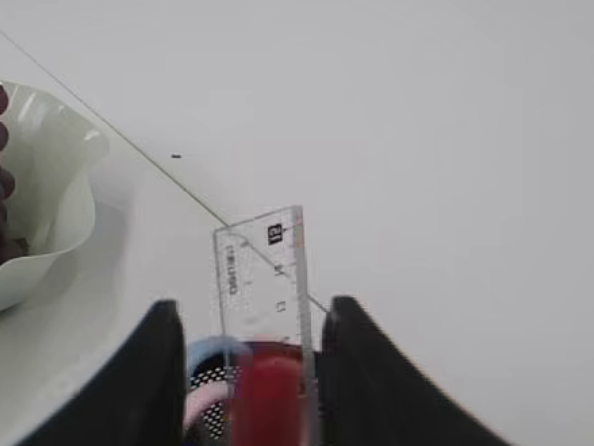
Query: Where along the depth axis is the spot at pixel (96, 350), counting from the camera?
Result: The depth is 317 millimetres.
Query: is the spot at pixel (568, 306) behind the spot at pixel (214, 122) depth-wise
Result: nope
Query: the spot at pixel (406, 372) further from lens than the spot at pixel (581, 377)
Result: nope
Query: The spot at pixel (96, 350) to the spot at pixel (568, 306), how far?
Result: About 230 millimetres apart.
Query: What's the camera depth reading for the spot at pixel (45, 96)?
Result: It's about 379 millimetres away.
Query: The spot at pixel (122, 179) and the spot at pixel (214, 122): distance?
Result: Approximately 81 millimetres.
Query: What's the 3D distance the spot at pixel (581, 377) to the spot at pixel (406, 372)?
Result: The distance is about 247 millimetres.
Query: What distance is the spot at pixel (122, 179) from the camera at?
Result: That's 411 millimetres.
